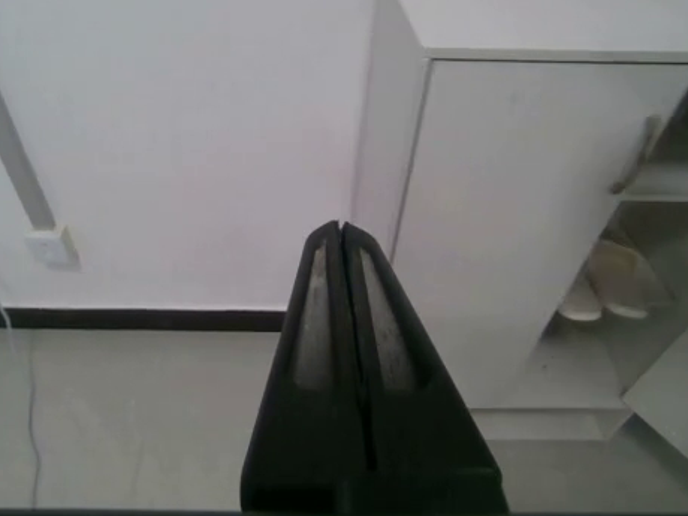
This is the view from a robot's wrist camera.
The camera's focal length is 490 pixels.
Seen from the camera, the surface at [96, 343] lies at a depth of 994 millimeters.
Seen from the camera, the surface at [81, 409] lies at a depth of 898 millimeters.
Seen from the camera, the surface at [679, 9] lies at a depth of 479 millimeters.
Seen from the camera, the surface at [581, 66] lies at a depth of 416 millimeters.
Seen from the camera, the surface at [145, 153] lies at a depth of 732 millimeters.
